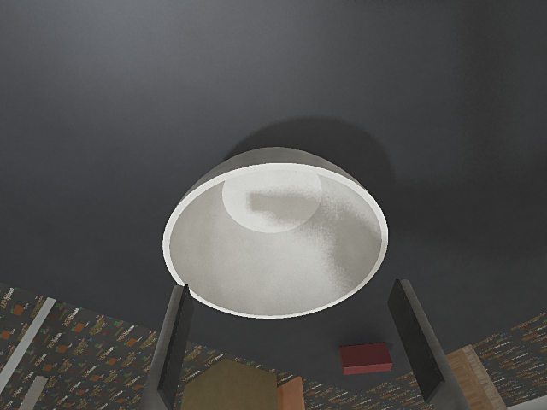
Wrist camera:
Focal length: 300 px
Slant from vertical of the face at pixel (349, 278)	11°
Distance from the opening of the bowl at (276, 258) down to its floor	2.1 inches
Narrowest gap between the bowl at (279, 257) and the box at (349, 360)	6.7 inches
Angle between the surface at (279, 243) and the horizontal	60°
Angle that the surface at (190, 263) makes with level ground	75°
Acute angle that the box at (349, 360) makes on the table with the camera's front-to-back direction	87°
